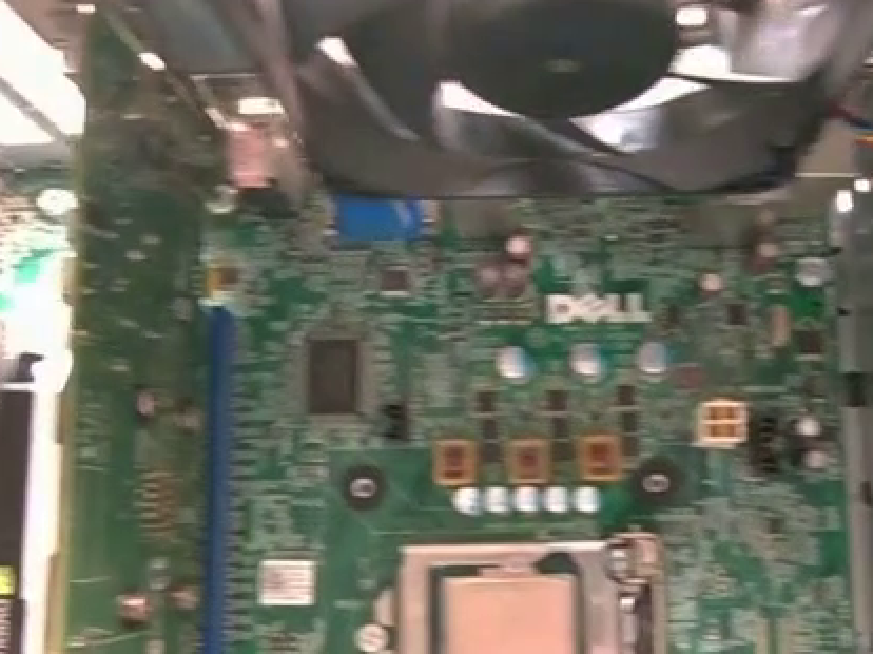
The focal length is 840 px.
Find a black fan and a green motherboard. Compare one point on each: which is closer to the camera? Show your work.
Black fan: pixel (555, 20), depth: about 11.5 cm
Green motherboard: pixel (429, 509), depth: about 21.5 cm
Depths: 11.5 < 21.5
Answer: black fan
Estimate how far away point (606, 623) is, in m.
0.207
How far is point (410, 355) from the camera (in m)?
0.220
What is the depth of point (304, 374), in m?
0.218
